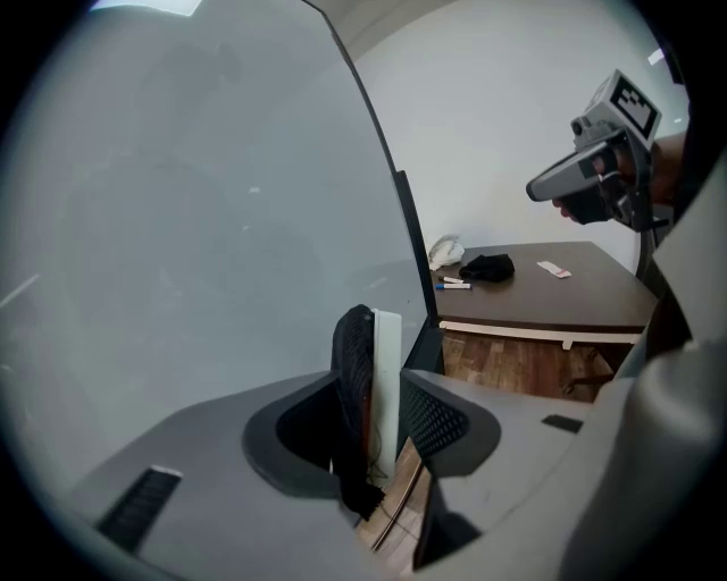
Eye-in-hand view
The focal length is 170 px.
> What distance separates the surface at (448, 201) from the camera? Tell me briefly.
102.4 cm.
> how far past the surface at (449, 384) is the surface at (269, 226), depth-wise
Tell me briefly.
3.0 cm.
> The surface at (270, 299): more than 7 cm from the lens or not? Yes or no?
yes
